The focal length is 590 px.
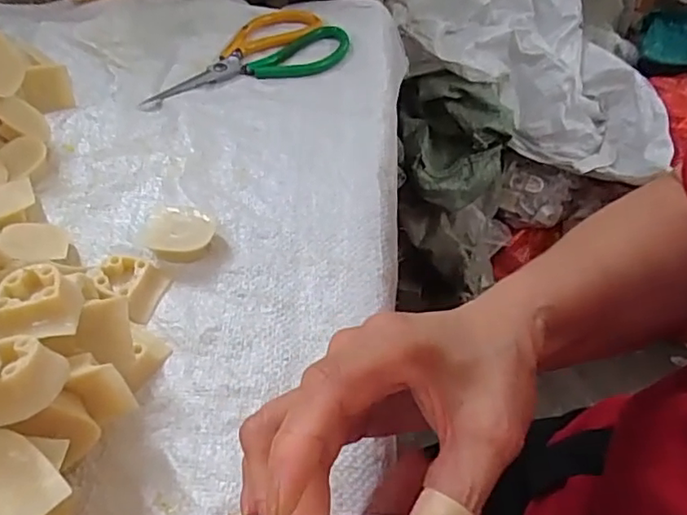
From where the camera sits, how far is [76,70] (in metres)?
0.51

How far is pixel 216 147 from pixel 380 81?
0.555ft

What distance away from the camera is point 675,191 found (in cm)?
33.2

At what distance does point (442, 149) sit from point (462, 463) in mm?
927

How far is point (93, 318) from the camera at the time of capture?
0.29m

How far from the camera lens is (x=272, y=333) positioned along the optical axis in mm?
348

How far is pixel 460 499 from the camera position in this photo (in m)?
0.20

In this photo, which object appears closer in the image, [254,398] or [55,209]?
[254,398]

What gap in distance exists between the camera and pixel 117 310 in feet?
1.00

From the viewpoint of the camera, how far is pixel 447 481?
0.665ft

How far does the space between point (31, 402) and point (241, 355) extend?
0.397ft

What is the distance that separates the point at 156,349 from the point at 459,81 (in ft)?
2.66

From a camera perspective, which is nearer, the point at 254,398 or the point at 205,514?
the point at 205,514

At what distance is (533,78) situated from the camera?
1.08m

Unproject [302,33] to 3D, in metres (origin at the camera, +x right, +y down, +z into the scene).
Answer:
(-0.040, -0.215, 0.552)

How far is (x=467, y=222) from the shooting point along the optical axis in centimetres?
113.9

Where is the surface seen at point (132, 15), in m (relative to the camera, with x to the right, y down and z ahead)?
(-0.212, -0.243, 0.565)

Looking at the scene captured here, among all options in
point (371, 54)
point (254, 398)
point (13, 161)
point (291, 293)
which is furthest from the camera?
point (371, 54)

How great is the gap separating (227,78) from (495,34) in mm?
694

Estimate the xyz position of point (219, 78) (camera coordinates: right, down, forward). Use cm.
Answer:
(-11.0, -15.8, 50.7)

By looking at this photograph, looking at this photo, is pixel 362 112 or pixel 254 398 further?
pixel 362 112

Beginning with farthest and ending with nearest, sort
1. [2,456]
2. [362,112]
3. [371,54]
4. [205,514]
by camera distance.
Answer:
[371,54]
[362,112]
[205,514]
[2,456]

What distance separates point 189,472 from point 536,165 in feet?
3.38
